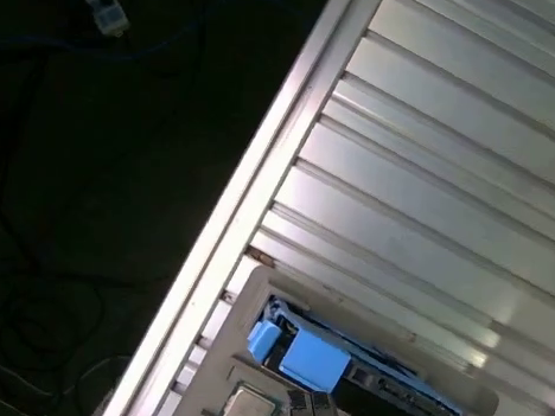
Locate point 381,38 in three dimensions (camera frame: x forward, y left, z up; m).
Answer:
(0.384, -0.084, 0.137)

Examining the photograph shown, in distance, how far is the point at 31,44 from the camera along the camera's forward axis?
1079 millimetres

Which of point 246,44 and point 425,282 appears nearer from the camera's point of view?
point 425,282

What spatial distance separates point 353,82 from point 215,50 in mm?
937

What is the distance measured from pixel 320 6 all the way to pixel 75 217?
84.0cm

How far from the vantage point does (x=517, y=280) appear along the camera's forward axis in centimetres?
36.9

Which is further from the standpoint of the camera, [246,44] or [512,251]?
[246,44]

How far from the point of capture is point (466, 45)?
0.38 meters

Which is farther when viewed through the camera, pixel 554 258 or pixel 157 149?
pixel 157 149

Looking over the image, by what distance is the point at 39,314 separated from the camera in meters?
1.17

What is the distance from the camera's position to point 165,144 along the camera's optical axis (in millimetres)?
1211

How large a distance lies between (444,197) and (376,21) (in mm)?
152

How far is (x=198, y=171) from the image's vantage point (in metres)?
1.21

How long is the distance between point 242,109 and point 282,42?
209mm

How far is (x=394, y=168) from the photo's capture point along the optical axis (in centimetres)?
37.5

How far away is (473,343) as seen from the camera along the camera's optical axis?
0.36 meters

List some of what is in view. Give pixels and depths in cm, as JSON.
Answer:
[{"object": "table", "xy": [473, 153], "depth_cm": 37.7}]

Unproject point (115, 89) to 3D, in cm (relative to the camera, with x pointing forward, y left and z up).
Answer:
(121.8, 41.5, 30.3)
